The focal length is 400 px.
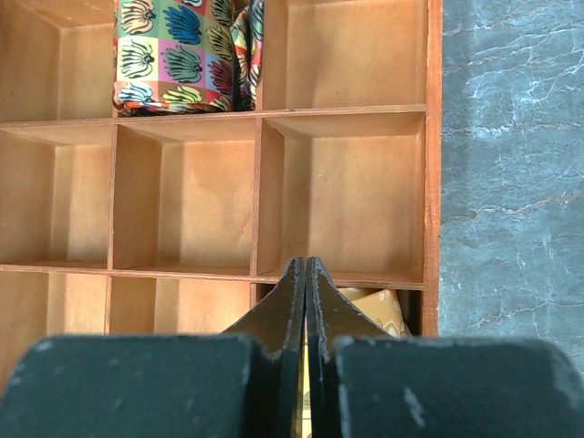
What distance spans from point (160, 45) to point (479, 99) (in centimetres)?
17.3

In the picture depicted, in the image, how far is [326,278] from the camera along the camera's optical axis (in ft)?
0.385

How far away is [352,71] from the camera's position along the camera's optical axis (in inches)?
9.38

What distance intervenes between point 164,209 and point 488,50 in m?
0.220

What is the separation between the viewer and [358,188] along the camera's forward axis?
236 mm

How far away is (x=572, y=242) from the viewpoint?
0.682 feet

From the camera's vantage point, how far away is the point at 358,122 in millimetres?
209

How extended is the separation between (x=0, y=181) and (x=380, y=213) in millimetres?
231

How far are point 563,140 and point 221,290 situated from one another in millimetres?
219

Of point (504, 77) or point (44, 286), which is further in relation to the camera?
point (44, 286)

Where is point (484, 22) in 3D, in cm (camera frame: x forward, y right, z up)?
(22.2, 11.2, 11.4)

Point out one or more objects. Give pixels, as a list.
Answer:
- colourful tie (176, 55)
- tan-gold tie (379, 310)

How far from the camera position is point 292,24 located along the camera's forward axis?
24.8 centimetres

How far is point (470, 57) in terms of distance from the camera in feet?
0.733

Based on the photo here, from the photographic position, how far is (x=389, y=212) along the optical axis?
0.231 m

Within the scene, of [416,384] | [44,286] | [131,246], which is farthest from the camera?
[44,286]

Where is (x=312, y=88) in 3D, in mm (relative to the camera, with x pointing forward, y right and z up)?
(244, 13, 80)
